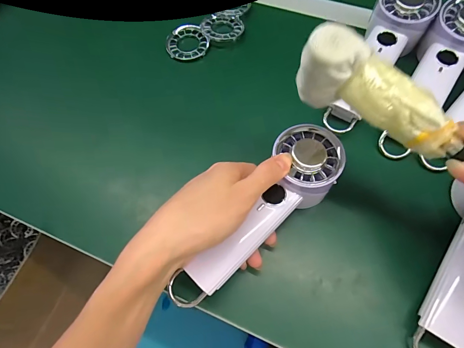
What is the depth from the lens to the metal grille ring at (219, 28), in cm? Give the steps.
Opposite edges: (200, 27), (244, 27)
True span parallel to the image plane ≈ 6.0 cm
Apparent span = 244 - 200 = 44 px
Focal length ≈ 310 px
Distance from the camera = focal length · true span / apparent span = 310 · 6.0 / 44 = 42.3 cm
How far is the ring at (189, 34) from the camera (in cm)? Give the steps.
Opposite edges: (165, 43), (209, 43)
True span parallel to the image plane ≈ 5.9 cm
Apparent span = 209 - 165 = 44 px
Distance from the camera = focal length · true span / apparent span = 310 · 5.9 / 44 = 41.6 cm
